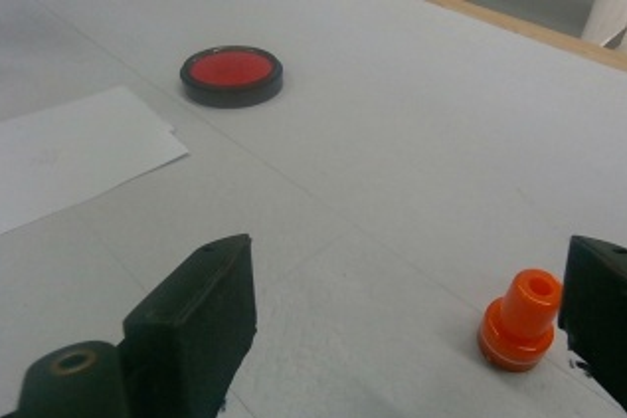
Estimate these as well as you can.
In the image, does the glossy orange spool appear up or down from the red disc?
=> Down
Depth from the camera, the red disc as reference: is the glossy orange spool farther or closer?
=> Closer
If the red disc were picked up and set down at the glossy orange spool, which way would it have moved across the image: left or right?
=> Right
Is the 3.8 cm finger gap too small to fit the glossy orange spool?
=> No
